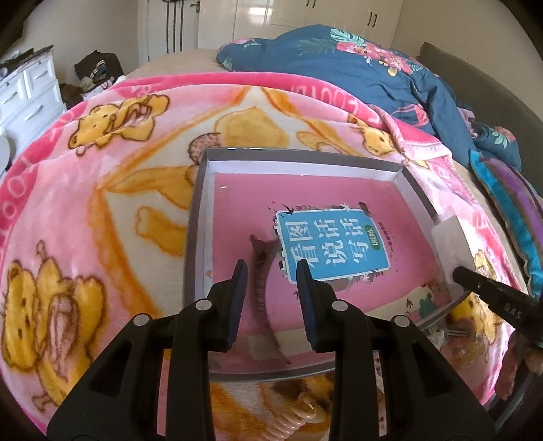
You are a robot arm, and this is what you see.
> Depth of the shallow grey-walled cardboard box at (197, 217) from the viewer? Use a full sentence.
The shallow grey-walled cardboard box at (197, 217) is at a depth of 18 centimeters.
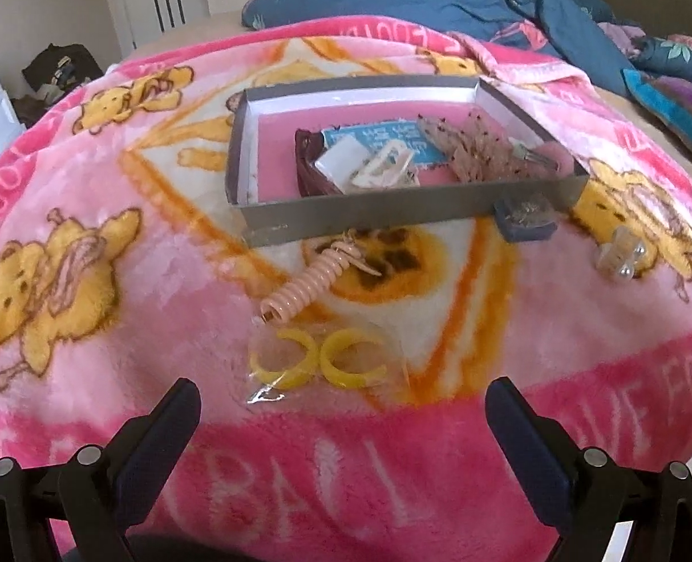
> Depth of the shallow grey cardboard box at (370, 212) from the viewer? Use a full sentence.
The shallow grey cardboard box at (370, 212) is at a depth of 24 centimeters.
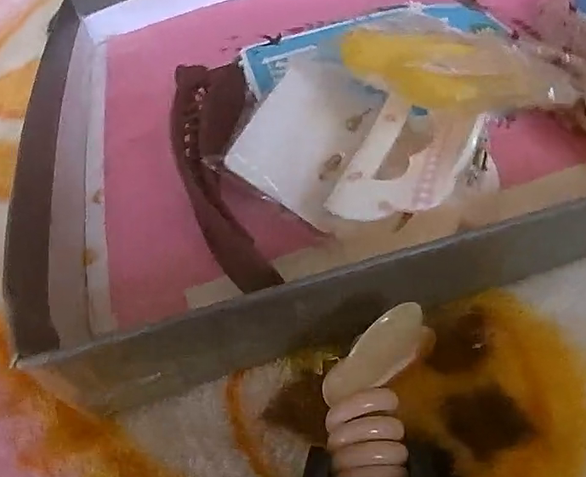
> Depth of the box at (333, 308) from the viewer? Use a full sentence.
The box at (333, 308) is at a depth of 13 centimeters.
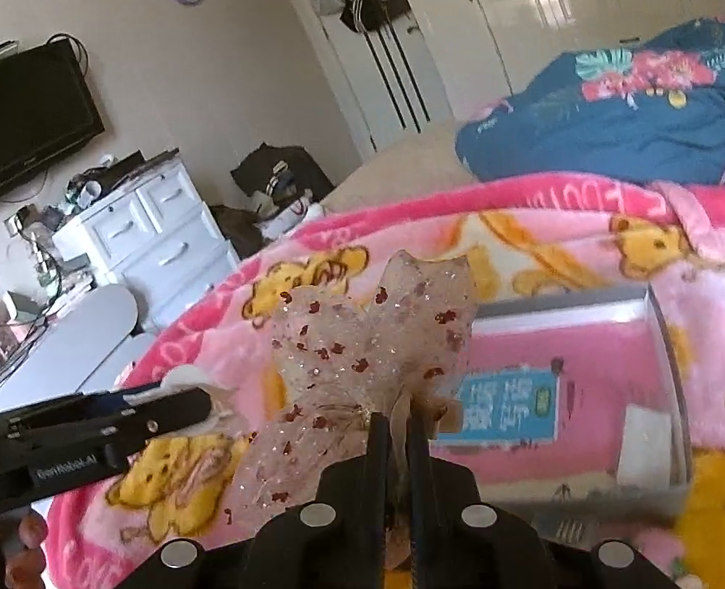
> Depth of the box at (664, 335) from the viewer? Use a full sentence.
The box at (664, 335) is at a depth of 31 centimeters.
